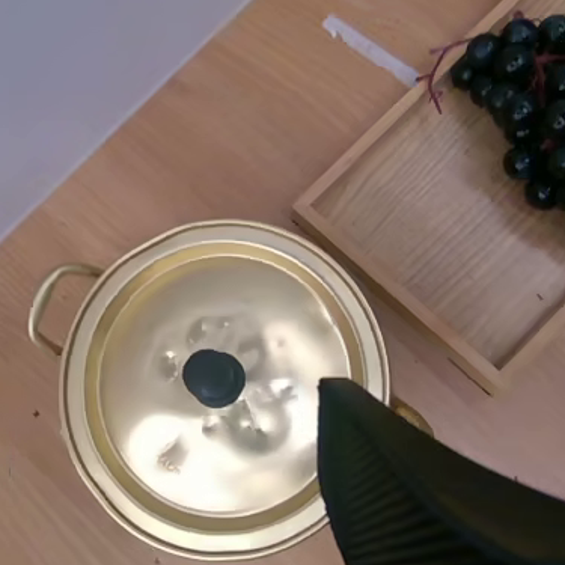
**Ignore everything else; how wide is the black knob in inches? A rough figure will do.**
1 inch.

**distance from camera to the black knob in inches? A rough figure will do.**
9 inches.

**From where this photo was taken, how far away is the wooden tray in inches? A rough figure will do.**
12 inches.

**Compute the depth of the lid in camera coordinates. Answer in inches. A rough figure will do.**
9 inches.

